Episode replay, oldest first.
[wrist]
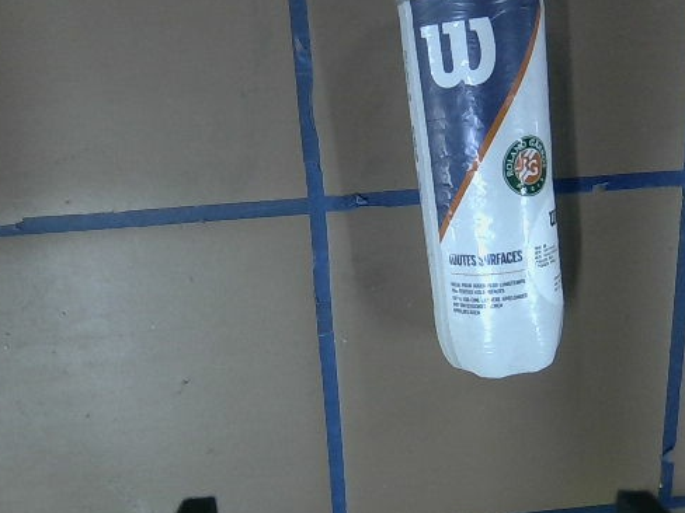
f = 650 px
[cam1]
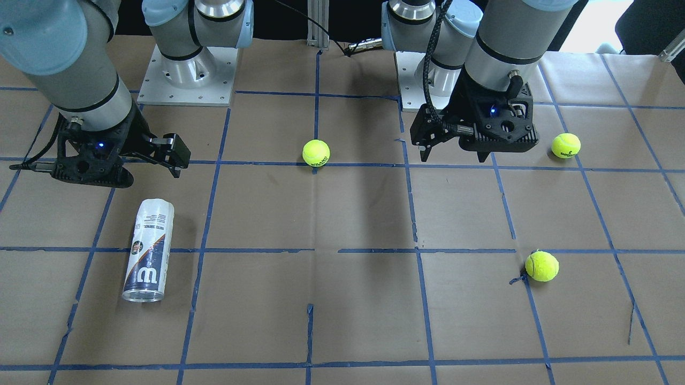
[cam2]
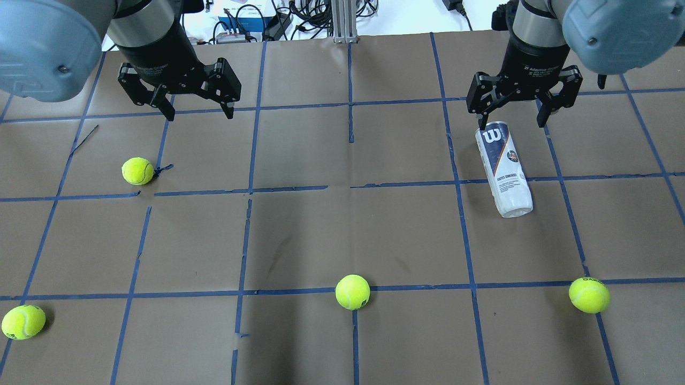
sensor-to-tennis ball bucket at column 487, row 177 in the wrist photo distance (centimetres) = 33
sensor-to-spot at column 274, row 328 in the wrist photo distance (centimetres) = 42
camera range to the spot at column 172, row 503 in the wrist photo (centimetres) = 44
